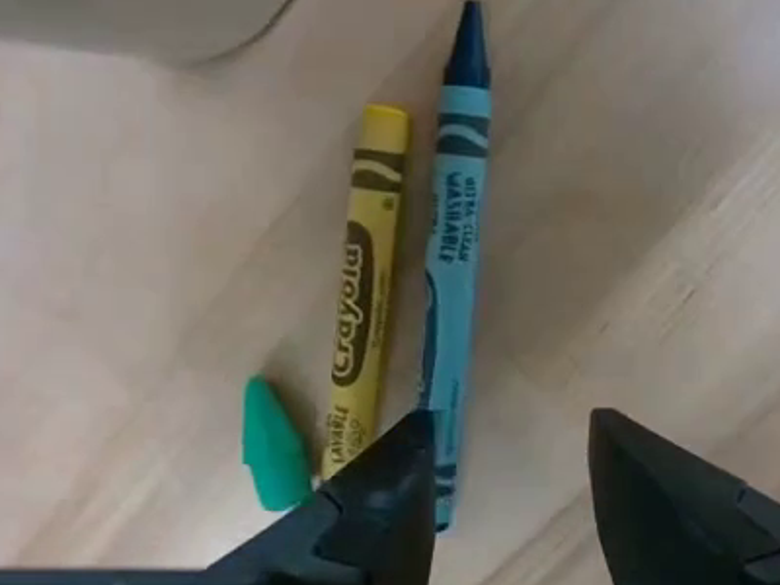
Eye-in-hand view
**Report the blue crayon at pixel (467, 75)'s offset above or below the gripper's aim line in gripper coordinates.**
2.3 inches up.

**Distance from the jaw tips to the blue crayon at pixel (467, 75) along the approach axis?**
About 0.5 inches.

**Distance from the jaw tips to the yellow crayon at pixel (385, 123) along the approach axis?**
About 0.5 inches.

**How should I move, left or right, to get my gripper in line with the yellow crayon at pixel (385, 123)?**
Left.

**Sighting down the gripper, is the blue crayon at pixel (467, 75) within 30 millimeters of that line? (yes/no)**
No.

